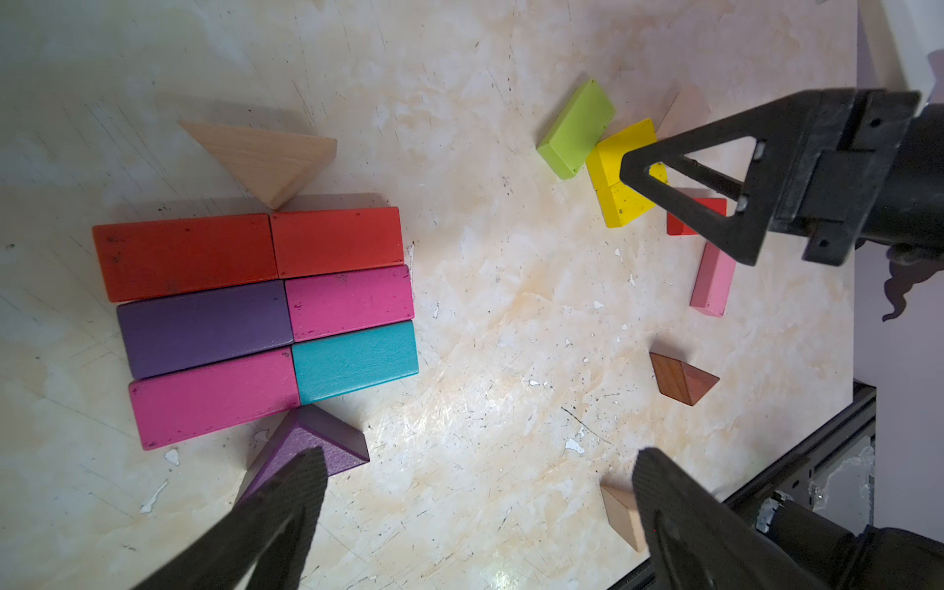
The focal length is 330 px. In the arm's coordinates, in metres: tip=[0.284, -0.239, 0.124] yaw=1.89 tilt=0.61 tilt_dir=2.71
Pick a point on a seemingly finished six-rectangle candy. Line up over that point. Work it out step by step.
Seemingly finished six-rectangle candy: pixel (266, 316)
Spot straight below the gripper: (401, 375)
Error right in the image ≈ -0.062 m
Error up in the image ≈ 0.034 m
Image right, in the arm's axes = (cos(yaw), sin(yaw)) = (cos(1.89), sin(1.89)) = (-0.314, 0.949)
Image up, in the arm's axes = (-sin(yaw), cos(yaw)) = (-0.949, -0.314)
Move = error right * image right + error up * image up = -0.062 * (-0.314, 0.949) + 0.034 * (-0.949, -0.314) = (-0.013, -0.070) m
Goal = tip + move = (0.284, -0.239) + (-0.013, -0.070) = (0.271, -0.309) m
Length of the move = sqrt((-0.013)^2 + (-0.070)^2) = 0.071 m
Lined up before the move (within 0.02 m)? 0.071 >= 0.02, so no
